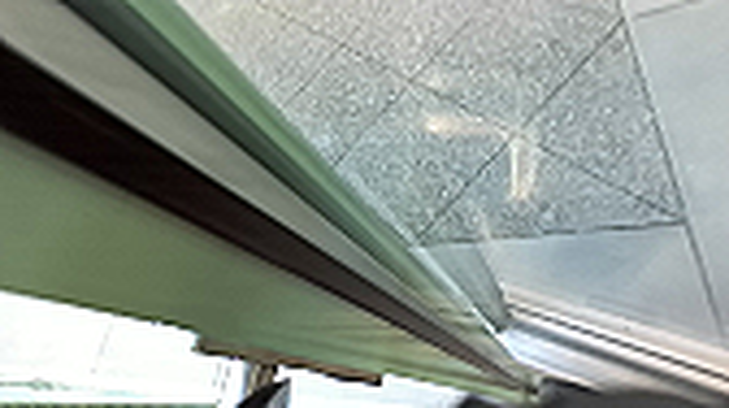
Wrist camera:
Query: Can you tell how far the surface at (80, 45) is from the camera?
Result: roughly 11.9 cm
Query: In this image, is the surface at (45, 206) over 5.3 cm away from the camera?
Result: yes
Query: Where along the depth axis is the surface at (596, 128), counting from the camera?
Result: roughly 101.6 cm
Query: Do you think the surface at (666, 245) or the surface at (501, 80) is closer to the camera?
Result: the surface at (666, 245)
Query: Along the viewing direction, how far away is the surface at (97, 236)?
Result: roughly 14.1 cm
